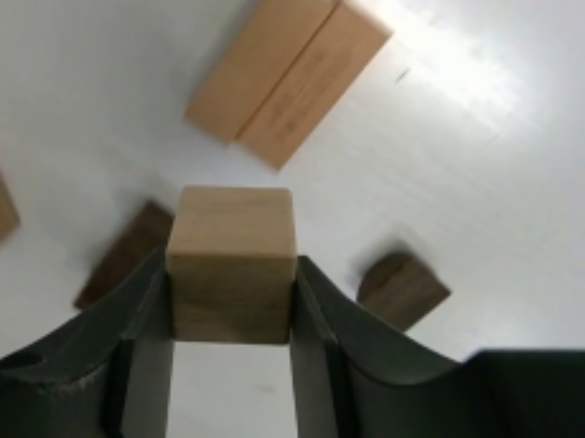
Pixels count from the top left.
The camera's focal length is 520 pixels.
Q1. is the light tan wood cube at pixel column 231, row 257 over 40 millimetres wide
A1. No

